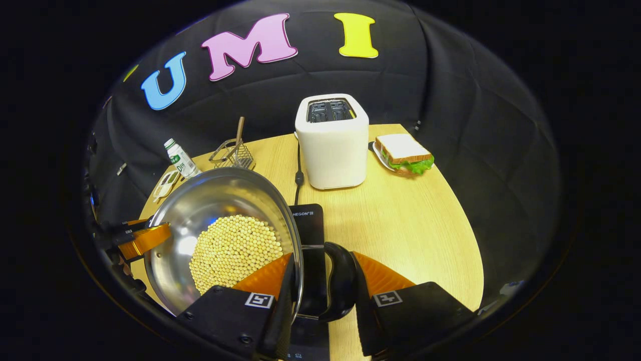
<question>How wide should I open the fingers to get around the toaster?</question>
<answer>Approx. 4.5 inches.</answer>
<question>Please compute the straight-line distance between the black induction cooktop located at (314,301) and the bottle located at (183,167).</question>
<answer>Approx. 21.4 inches.</answer>
<question>Which one is more distant from the lens: the bottle or the black induction cooktop?</question>
<answer>The bottle.</answer>
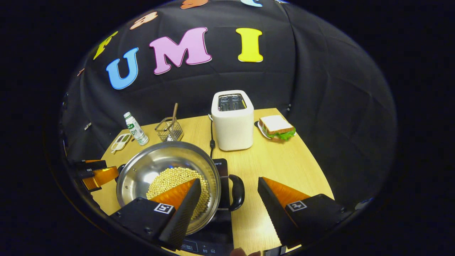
<question>Please compute the straight-line distance between the bottle located at (136,131) and the toaster located at (231,134).</question>
<answer>Approx. 18.5 inches.</answer>
<question>Which one is more distant from the lens: the bottle or the toaster?</question>
<answer>The bottle.</answer>
